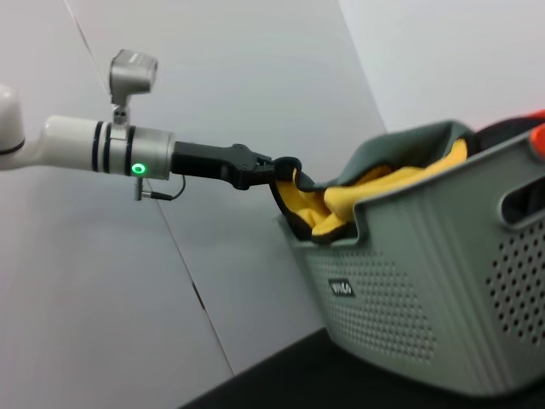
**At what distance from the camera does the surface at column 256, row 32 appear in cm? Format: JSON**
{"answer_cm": 84.7}

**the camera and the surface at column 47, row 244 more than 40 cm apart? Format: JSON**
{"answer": true}

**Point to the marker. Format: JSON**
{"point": null}

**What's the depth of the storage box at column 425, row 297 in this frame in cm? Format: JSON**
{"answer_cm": 44.3}

